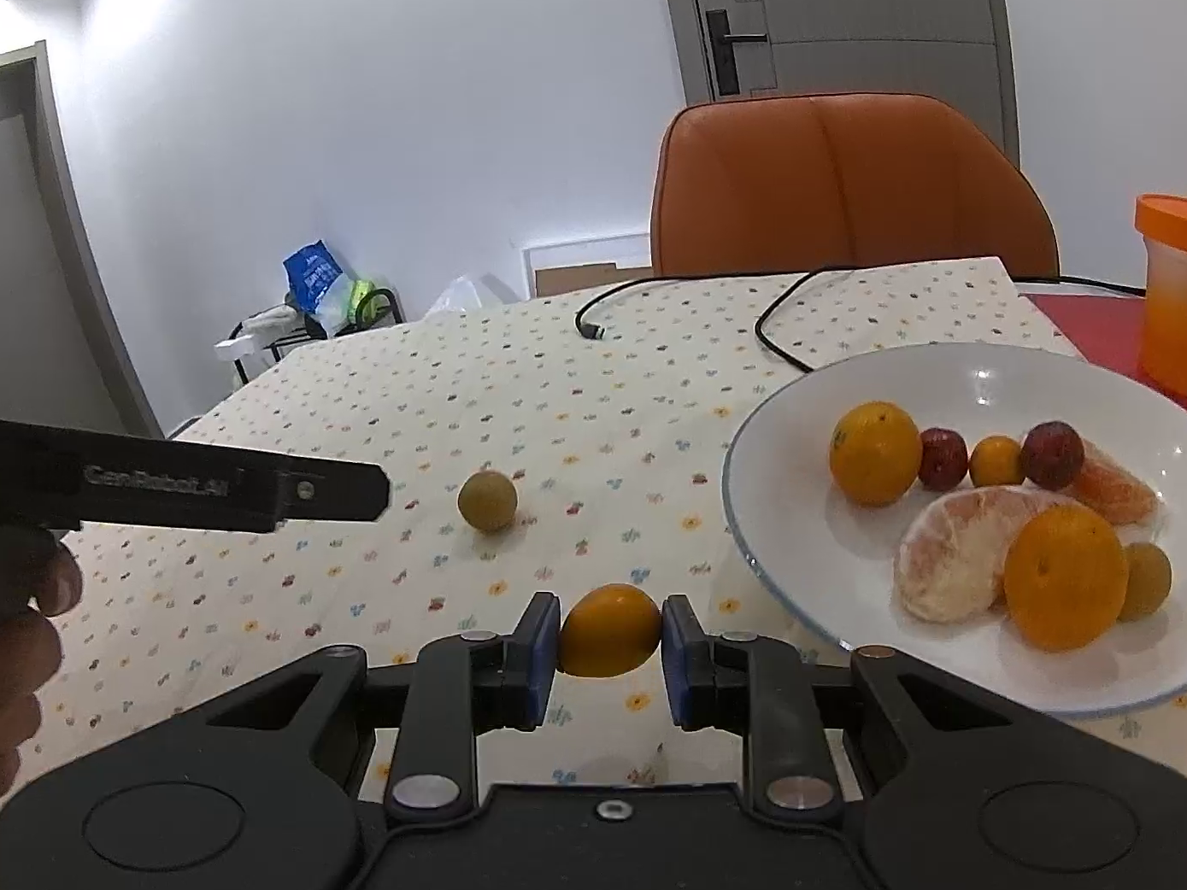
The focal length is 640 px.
**A pointer held at the yellow-green fruit at (x=490, y=494) should indicate the small orange fruit at (x=1068, y=564). Which way in the image does it aim horizontally, left or right?**
right

**Sliding the yellow-green fruit at (x=490, y=494) straight sideways in the image until it meets the small orange fruit at (x=1068, y=564), which direction would it travel: right or left?**
right

**With focus locked on the small orange fruit at (x=1068, y=564), does the yellow-green fruit at (x=490, y=494) sit behind the focus or in front of the focus?**
behind the focus

**From the viewpoint of someone looking out from the camera, is the white plate at (x=821, y=553) on their left or right?**
right

